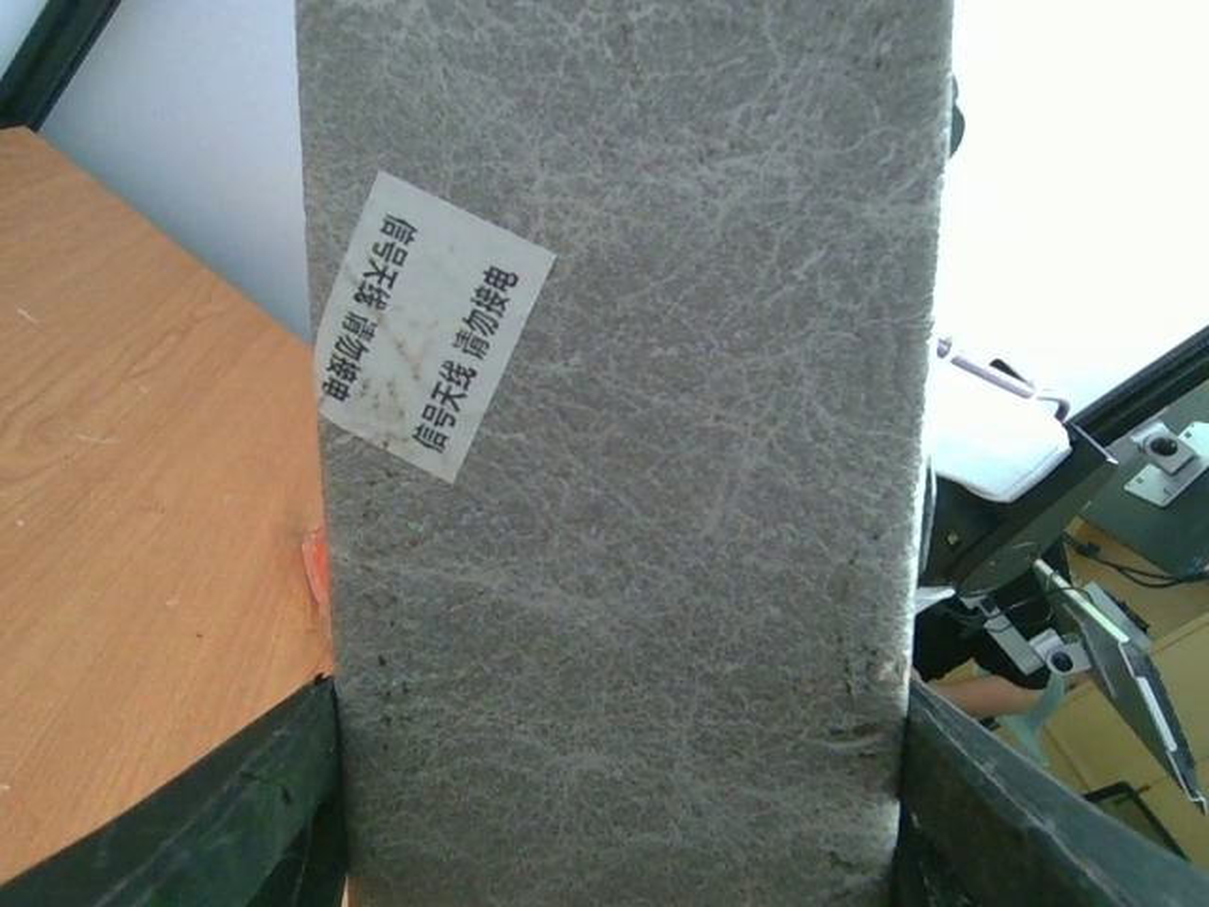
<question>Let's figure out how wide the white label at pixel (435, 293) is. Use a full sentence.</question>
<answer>A gripper closing on the white label at pixel (435, 293) needs an opening of about 1.9 cm.</answer>
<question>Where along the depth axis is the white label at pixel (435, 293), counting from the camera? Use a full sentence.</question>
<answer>In this image, the depth of the white label at pixel (435, 293) is roughly 7.2 cm.</answer>
